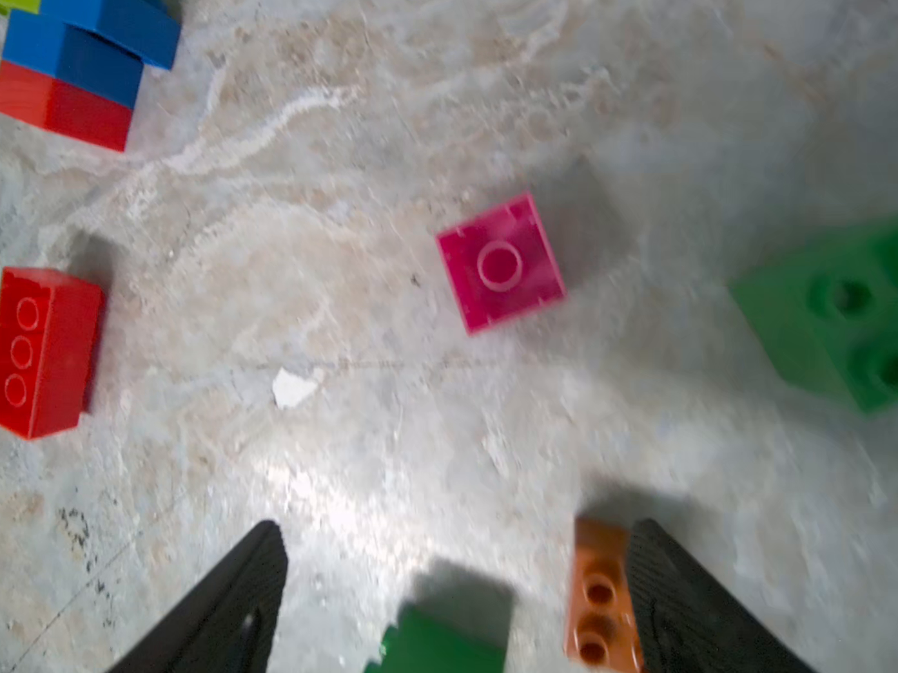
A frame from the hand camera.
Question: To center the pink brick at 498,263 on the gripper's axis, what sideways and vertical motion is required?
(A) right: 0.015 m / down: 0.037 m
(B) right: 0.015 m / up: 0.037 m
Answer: B

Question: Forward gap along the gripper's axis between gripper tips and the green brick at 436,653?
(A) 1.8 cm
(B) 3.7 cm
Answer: A

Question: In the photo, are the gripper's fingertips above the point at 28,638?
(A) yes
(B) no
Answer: A

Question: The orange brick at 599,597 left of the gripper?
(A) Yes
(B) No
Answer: B

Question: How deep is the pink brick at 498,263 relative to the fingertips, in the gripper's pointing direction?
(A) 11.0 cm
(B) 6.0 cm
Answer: B

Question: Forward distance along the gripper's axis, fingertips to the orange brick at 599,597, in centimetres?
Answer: 1.4 cm

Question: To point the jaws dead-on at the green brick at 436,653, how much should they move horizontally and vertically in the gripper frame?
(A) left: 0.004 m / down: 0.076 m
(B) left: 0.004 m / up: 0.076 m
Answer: A

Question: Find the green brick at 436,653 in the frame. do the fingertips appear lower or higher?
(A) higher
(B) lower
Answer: A

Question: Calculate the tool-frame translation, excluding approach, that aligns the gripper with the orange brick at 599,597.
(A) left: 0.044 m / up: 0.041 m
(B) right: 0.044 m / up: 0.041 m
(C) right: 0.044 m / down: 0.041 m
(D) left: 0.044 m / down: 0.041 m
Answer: C

